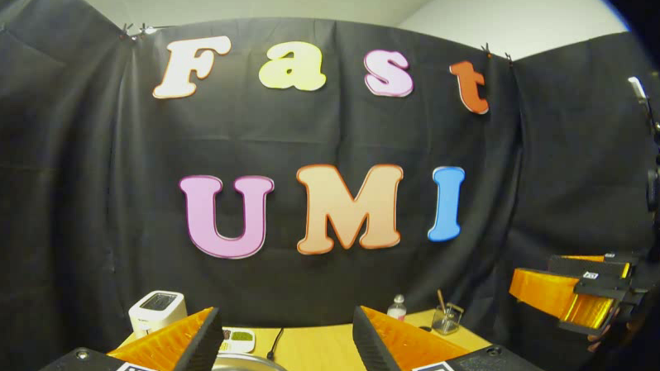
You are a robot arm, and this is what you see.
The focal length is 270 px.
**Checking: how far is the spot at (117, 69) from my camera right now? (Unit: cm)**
68.6 cm

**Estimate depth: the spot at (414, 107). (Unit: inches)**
34.8 in

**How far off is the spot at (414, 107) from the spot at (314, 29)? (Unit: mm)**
494 mm

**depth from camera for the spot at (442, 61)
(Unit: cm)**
92.4 cm

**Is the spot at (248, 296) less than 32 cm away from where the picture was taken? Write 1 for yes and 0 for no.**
0

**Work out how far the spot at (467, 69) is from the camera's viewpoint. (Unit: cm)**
94.8 cm

